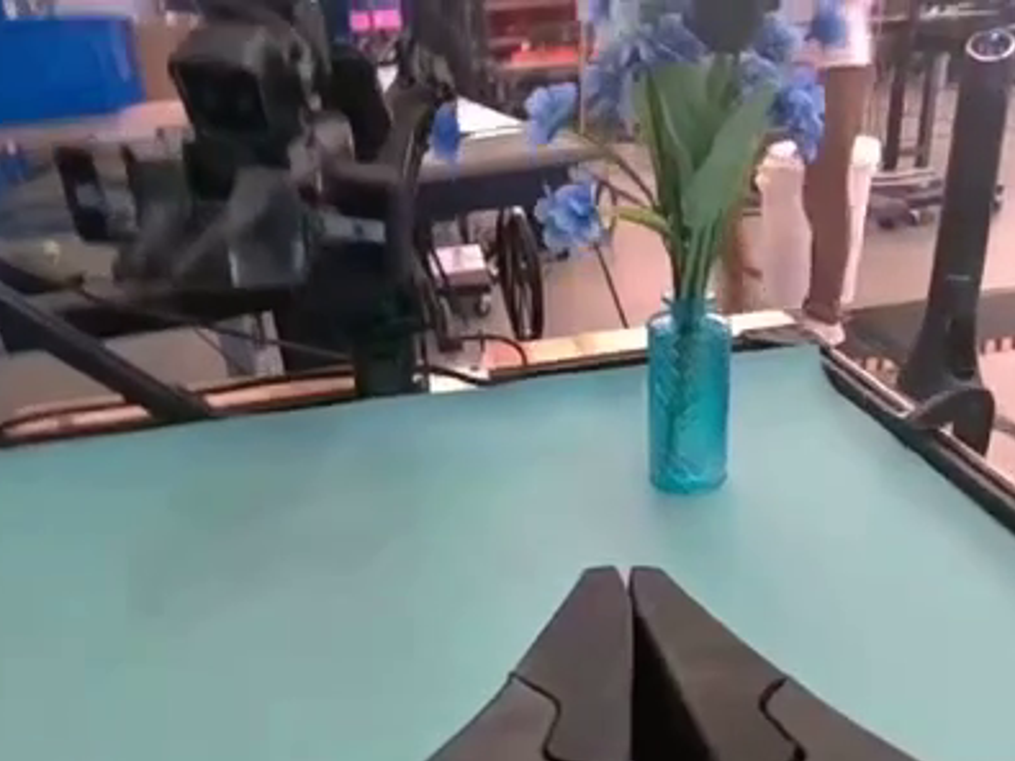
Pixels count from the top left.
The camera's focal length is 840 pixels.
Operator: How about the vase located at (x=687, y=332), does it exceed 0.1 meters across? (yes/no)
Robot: No
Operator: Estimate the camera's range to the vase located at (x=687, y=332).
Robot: Around 0.515 meters
